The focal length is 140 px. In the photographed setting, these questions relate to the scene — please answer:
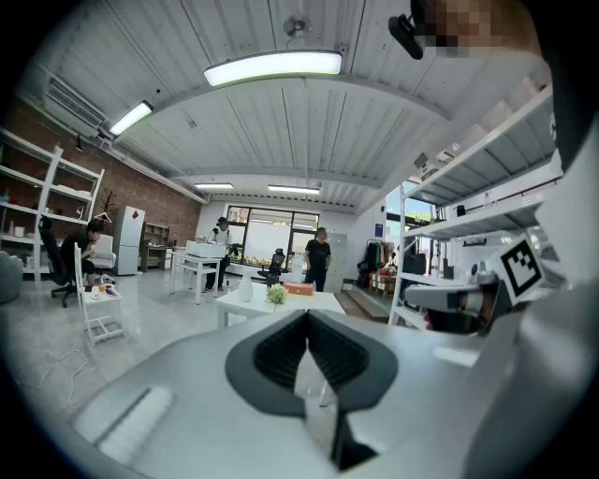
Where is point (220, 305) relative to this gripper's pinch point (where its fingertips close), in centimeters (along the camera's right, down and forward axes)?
(-50.3, 34.2, 61.9)

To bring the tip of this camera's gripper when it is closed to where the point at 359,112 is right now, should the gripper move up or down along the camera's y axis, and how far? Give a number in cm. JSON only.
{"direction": "up", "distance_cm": 165.1}

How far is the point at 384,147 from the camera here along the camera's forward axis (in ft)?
6.064

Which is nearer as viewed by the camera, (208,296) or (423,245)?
(208,296)

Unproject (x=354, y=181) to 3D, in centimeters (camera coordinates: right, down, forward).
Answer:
(107.8, -124.2, 277.3)

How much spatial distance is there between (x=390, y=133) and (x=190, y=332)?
12.151ft

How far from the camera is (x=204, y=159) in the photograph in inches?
101.28

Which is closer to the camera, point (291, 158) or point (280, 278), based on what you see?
point (291, 158)

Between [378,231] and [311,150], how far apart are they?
3.666m

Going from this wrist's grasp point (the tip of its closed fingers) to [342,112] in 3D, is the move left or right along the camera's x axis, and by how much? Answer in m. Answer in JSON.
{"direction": "right", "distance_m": 0.484}

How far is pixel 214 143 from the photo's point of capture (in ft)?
6.852

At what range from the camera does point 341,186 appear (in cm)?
341.5

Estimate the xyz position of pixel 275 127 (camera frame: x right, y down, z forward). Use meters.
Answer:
(-0.417, -1.690, 1.784)

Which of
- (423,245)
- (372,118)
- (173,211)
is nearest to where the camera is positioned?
(372,118)

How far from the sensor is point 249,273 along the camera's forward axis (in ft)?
2.808

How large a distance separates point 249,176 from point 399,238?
17.352 feet

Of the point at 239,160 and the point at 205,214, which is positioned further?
the point at 205,214

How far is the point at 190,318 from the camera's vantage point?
1.508m

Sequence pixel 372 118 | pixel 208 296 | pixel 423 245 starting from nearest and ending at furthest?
pixel 372 118
pixel 208 296
pixel 423 245

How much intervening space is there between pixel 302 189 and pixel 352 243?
8.445ft

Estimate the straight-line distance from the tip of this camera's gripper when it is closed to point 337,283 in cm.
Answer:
423.7

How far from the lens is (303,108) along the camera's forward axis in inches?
55.56

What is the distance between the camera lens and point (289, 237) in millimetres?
4885

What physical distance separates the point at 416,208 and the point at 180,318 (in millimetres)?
7552

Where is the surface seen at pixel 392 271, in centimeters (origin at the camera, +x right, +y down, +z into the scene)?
(250.3, 90.8, 353.2)

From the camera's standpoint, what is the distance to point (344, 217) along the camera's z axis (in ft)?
15.387

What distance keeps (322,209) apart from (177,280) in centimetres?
472.5
